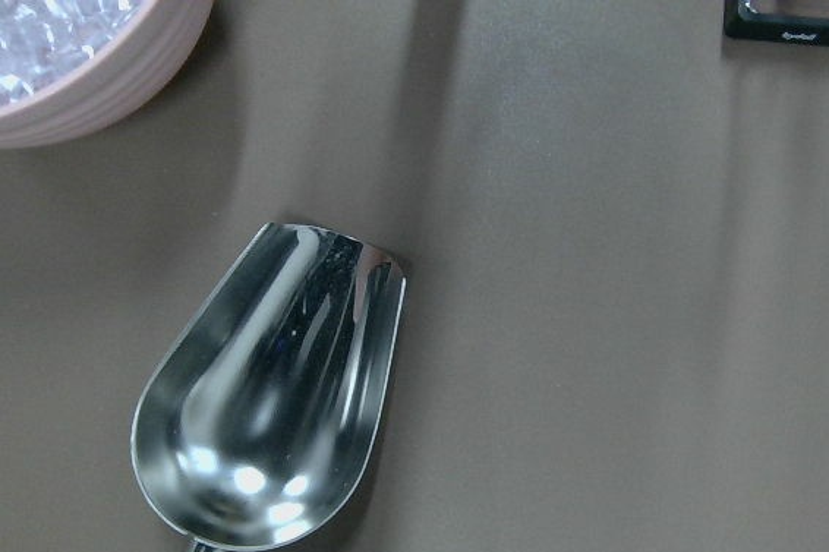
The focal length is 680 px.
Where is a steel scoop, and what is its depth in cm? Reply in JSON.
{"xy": [270, 397], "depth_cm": 29.8}
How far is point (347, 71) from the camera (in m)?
0.328
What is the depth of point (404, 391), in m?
0.321
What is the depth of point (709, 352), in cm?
32.2
